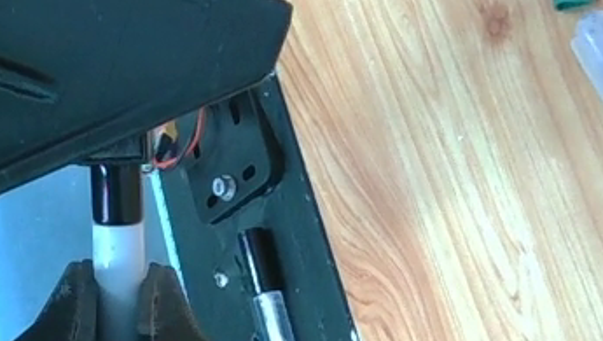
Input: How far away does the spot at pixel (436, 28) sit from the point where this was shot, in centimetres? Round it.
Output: Approximately 32 centimetres.
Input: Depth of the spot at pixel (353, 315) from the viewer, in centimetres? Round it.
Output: I'd say 34 centimetres.
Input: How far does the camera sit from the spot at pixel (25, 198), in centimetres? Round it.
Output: Approximately 64 centimetres.
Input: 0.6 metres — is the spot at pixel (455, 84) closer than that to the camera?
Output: yes
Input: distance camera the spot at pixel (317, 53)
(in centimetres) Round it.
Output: 37 centimetres from the camera.
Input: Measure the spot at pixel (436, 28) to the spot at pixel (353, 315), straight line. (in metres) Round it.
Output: Approximately 0.13 metres.
